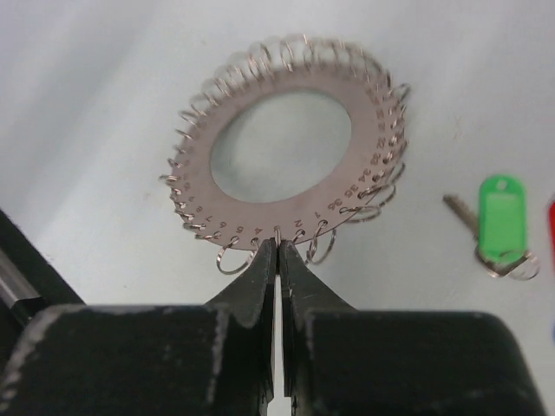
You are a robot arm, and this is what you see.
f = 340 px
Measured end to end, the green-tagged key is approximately 4.9 cm.
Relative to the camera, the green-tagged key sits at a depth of 18.4 cm.
